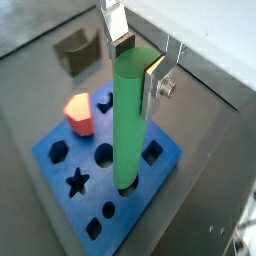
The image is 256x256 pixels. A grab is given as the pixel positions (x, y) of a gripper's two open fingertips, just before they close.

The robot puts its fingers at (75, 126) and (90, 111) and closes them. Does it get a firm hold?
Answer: No

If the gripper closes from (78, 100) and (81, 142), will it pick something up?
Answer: Yes

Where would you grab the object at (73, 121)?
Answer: [[64, 127], [97, 112]]

